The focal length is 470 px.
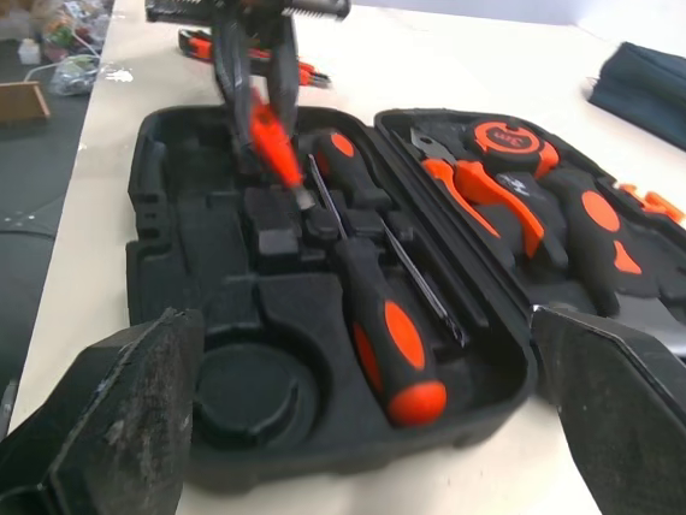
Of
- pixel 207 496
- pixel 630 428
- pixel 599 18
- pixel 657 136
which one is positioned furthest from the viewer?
pixel 599 18

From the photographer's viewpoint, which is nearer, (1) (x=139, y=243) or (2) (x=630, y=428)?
(2) (x=630, y=428)

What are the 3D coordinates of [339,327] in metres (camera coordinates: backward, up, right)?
(-0.188, -0.028, -0.001)

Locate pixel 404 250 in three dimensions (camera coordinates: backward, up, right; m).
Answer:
(-0.240, 0.003, 0.031)

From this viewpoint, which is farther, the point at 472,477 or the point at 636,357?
the point at 472,477

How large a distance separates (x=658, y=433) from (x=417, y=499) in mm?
118

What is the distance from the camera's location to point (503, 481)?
17.1 cm

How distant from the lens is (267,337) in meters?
0.187

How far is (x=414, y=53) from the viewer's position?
0.590 metres

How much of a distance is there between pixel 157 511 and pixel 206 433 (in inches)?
3.56

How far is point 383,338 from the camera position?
0.592ft

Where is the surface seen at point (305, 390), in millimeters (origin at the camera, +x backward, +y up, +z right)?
(-171, -49, -14)

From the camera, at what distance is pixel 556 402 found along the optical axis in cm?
9.1

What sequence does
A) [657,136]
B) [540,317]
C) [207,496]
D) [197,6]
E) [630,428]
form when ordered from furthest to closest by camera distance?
1. [657,136]
2. [197,6]
3. [207,496]
4. [540,317]
5. [630,428]

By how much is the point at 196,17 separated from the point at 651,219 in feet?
0.940

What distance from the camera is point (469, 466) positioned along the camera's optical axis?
0.174m

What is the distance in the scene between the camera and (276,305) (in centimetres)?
19.2

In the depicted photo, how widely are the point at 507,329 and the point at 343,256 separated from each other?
7.7 cm

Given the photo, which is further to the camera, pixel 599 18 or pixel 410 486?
pixel 599 18

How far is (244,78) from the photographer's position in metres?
0.250

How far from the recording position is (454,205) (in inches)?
10.04

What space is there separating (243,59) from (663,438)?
249mm

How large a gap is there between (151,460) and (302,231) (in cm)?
17.7
